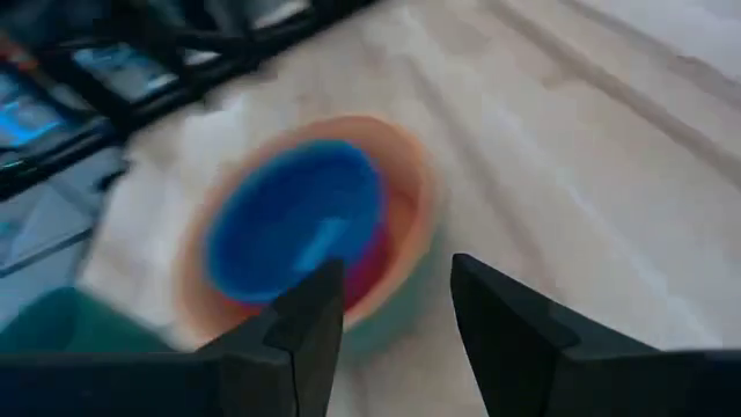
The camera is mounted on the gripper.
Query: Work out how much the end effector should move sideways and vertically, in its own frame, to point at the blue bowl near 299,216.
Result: Move 0.063 meters to the left and 0.045 meters down.
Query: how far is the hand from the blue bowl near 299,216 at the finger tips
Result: I'd put it at 0.178 meters.
